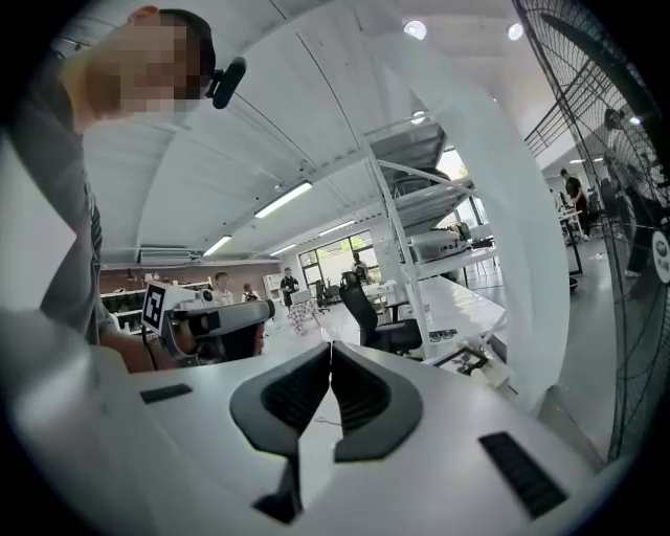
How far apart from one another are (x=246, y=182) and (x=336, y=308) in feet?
12.472

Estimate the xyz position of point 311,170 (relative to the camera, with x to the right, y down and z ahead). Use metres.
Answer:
(-0.419, -1.656, 2.448)

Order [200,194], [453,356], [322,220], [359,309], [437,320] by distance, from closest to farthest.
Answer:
[453,356] < [437,320] < [359,309] < [200,194] < [322,220]

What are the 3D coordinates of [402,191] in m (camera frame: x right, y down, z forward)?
(0.437, -0.496, 0.934)

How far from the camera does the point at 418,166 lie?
1.200 m

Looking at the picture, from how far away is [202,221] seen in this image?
269.7cm

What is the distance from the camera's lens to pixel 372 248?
444.1cm

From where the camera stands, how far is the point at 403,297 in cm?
254.3

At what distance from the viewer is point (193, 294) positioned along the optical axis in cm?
19.1

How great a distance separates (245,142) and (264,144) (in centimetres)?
24.4

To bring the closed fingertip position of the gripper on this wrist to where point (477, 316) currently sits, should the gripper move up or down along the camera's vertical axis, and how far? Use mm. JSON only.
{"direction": "down", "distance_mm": 283}

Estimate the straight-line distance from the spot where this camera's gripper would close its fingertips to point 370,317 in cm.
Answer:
157.6

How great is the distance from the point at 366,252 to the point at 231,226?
3.610 m

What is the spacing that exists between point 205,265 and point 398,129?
535.3 centimetres

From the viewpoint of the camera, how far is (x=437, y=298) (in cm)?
146.3

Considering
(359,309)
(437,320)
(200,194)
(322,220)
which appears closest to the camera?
(437,320)

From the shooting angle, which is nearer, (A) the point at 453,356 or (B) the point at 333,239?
(A) the point at 453,356

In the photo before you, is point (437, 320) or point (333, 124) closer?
point (437, 320)

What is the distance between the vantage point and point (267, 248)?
4.411 meters

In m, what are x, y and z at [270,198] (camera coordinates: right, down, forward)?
(-1.308, -1.367, 2.889)

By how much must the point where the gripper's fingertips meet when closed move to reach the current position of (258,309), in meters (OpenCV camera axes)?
(-0.086, -0.002, 0.067)

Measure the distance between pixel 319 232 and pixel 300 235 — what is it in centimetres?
55.4

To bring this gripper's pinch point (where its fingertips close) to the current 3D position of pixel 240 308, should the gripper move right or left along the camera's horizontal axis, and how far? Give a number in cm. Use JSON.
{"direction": "left", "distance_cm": 10.7}

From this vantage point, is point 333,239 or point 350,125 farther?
point 333,239

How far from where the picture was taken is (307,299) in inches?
145.96

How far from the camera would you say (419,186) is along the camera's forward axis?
88.1cm

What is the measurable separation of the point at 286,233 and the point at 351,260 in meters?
2.024
